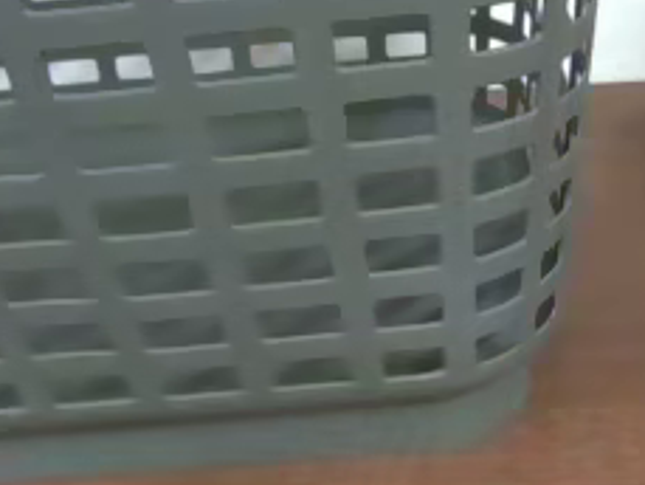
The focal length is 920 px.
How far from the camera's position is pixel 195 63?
24.1 cm

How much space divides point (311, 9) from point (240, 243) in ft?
0.25

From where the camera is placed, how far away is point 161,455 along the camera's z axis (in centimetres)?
34.0

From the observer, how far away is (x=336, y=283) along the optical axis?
278mm

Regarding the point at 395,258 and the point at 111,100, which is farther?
the point at 395,258

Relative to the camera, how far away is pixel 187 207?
10.40 inches

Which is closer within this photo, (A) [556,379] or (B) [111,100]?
(B) [111,100]

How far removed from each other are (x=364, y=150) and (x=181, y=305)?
0.08 metres

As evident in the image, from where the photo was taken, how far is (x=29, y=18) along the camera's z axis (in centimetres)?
23.0

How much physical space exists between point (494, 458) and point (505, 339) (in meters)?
0.05

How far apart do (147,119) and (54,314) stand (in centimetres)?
7.8

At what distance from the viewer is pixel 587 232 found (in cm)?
44.2

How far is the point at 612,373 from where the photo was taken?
1.164 ft

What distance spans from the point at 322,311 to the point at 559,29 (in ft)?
0.37

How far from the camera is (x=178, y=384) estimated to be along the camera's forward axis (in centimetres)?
31.4

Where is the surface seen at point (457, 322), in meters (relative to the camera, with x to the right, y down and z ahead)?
(0.044, 0.025, 0.290)

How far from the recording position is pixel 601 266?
417mm

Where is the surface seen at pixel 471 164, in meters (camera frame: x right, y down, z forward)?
(0.042, -0.022, 0.252)

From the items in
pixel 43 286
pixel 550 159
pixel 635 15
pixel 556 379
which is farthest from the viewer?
pixel 635 15

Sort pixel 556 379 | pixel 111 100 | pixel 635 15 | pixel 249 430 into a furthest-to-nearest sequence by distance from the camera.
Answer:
pixel 635 15 → pixel 556 379 → pixel 249 430 → pixel 111 100

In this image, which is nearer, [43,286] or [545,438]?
[43,286]

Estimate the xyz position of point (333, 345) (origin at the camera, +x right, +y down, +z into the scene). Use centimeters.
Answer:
(0.5, 3.2, 29.6)

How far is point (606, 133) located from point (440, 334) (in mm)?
286
